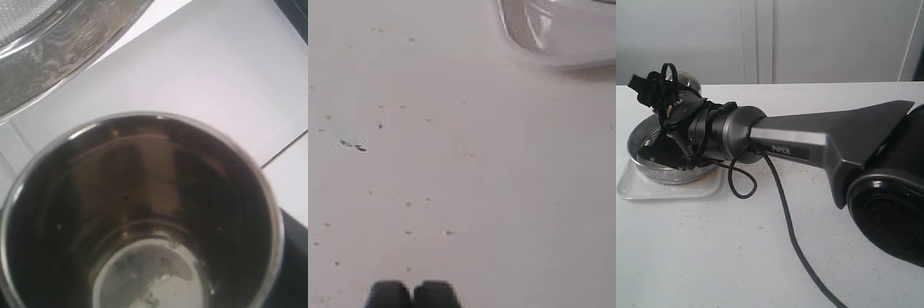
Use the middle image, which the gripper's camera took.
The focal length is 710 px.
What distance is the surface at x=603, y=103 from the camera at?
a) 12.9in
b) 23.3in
a) 12.9in
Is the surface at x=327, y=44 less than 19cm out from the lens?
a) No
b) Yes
a) No
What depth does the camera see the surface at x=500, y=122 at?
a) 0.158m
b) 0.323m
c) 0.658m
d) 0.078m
b) 0.323m
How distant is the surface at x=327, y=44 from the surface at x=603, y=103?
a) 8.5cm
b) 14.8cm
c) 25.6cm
b) 14.8cm
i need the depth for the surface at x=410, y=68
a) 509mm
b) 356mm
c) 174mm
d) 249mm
b) 356mm
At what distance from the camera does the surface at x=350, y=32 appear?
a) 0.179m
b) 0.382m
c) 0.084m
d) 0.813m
b) 0.382m
